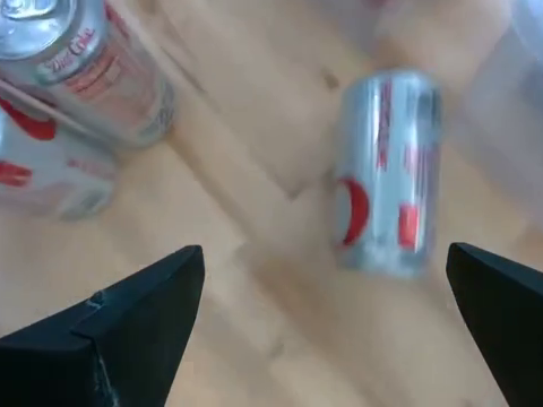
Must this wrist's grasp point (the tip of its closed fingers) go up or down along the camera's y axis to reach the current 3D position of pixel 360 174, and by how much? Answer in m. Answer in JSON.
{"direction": "up", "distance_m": 0.035}

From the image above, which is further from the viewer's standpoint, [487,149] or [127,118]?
[487,149]

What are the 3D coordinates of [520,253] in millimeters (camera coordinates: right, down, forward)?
(186, 38, 258)

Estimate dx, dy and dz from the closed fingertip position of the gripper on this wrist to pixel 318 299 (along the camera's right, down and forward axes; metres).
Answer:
(0.014, 0.049, 0.150)

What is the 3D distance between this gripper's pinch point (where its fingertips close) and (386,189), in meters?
0.110

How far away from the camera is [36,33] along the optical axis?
170 millimetres

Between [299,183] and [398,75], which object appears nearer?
[398,75]

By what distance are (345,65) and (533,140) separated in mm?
161

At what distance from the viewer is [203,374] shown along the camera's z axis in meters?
0.252

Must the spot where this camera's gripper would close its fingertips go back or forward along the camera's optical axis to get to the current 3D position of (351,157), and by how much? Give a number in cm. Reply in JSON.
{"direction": "forward", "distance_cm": 11.4}

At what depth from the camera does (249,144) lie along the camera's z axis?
0.283 m

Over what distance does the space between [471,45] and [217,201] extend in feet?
0.800

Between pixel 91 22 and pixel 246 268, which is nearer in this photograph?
pixel 91 22

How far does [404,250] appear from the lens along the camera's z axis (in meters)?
0.200

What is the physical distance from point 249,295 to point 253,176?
8.6 centimetres

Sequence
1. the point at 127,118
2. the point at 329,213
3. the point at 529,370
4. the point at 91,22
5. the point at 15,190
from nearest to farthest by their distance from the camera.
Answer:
the point at 529,370
the point at 91,22
the point at 15,190
the point at 127,118
the point at 329,213

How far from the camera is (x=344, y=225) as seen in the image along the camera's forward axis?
0.218 meters

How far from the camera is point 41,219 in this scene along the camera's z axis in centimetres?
27.7

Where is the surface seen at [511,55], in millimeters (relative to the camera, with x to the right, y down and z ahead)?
(201, -123, 289)

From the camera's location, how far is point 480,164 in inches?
10.70

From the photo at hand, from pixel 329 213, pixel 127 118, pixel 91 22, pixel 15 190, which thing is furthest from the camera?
pixel 329 213

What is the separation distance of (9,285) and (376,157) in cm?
26.4

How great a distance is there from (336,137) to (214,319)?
161 mm

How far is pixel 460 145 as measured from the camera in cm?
27.6

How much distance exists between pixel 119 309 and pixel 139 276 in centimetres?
1.6

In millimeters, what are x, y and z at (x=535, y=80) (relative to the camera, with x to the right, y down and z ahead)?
(217, -101, 282)

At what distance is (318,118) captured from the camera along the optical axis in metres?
0.285
